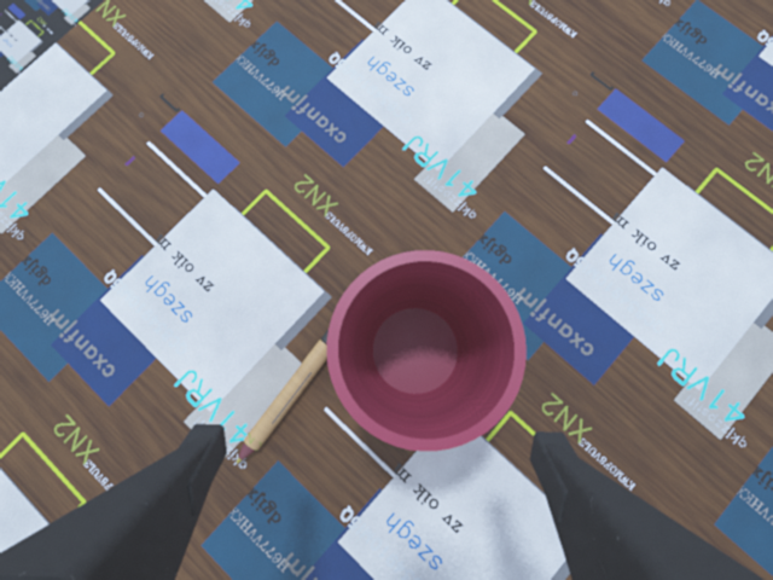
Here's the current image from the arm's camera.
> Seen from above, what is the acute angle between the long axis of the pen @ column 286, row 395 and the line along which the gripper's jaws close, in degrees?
55 deg
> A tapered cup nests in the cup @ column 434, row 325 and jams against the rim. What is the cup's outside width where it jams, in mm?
64 millimeters
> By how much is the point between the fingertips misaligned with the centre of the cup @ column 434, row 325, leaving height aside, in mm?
32 millimeters
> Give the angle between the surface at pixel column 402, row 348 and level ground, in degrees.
0 deg
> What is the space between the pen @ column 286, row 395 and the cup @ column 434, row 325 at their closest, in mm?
14 millimeters
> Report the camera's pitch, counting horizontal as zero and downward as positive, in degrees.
81 deg
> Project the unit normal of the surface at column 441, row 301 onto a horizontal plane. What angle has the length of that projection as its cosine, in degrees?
11 deg
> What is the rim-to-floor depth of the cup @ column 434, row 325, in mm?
76 millimeters
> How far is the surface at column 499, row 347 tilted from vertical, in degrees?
3 deg
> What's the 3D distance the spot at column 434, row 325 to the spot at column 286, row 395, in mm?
87 millimeters
